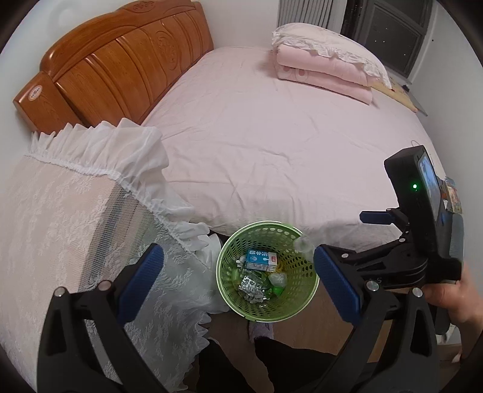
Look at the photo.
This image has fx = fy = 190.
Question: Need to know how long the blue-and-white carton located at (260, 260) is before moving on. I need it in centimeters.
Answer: I'd say 11.0cm.

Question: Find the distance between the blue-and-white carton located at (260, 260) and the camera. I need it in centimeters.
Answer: 60.3cm or so.

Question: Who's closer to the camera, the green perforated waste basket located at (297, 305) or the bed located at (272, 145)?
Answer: The green perforated waste basket is nearer the lens.

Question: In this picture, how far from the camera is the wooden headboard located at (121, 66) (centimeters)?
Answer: It's roughly 48.9cm from the lens.

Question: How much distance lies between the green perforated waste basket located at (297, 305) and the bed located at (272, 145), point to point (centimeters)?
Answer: Estimated: 53.0cm.

